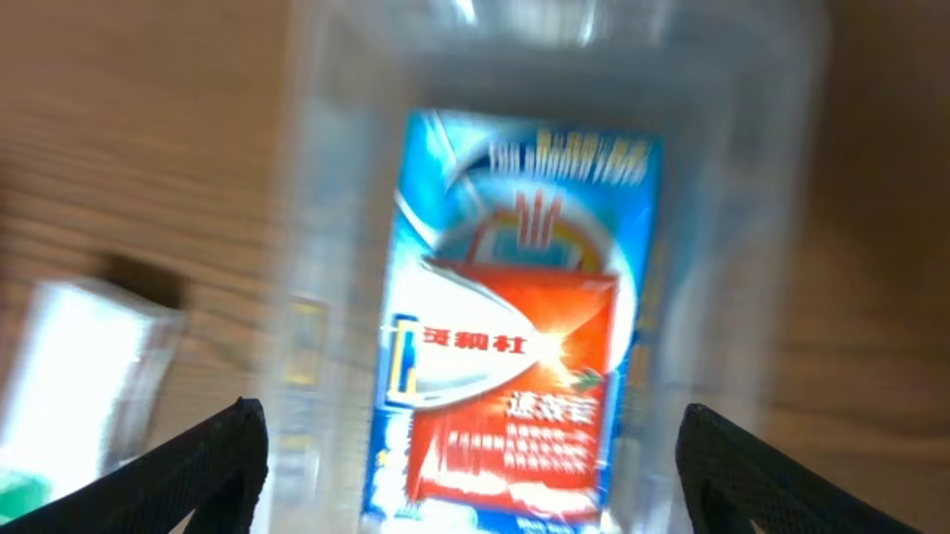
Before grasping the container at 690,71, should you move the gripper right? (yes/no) yes
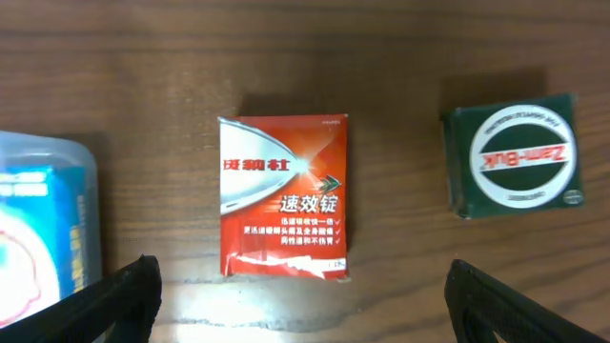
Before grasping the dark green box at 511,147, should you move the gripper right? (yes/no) yes
